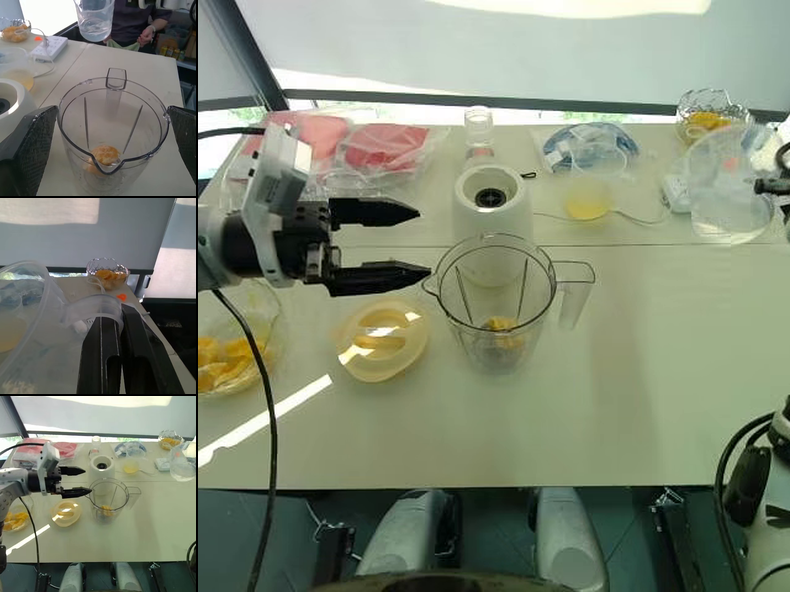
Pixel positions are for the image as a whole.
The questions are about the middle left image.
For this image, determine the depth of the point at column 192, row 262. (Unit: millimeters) 965 mm
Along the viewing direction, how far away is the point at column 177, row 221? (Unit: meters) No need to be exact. 0.80 m
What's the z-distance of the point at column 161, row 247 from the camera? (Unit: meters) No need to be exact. 0.86 m
